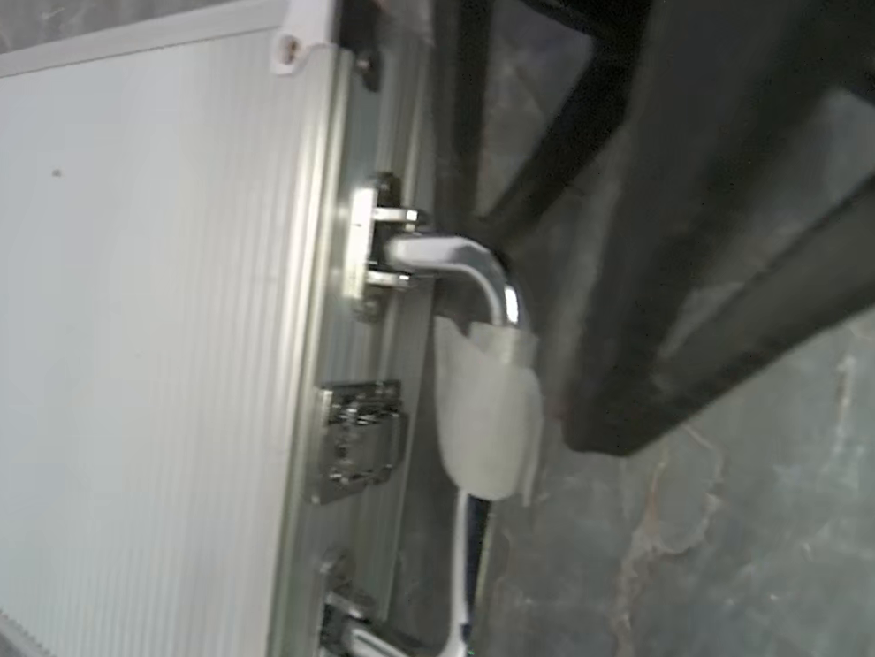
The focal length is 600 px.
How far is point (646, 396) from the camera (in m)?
0.10
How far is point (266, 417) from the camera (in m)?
0.15
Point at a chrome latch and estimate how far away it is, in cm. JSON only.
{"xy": [362, 435], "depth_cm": 15.8}
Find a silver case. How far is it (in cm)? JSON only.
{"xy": [163, 159], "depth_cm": 17.1}
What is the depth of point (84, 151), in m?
0.19
